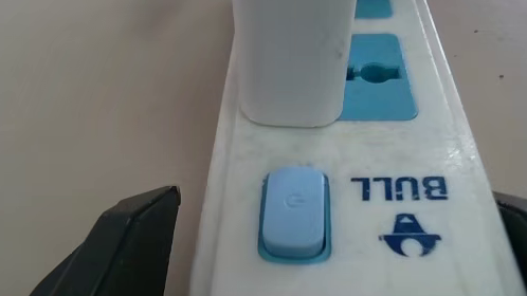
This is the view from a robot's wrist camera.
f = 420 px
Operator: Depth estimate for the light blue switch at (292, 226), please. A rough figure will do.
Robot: Close to 7 centimetres.
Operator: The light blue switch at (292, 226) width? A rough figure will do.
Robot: Maybe 1 centimetre.
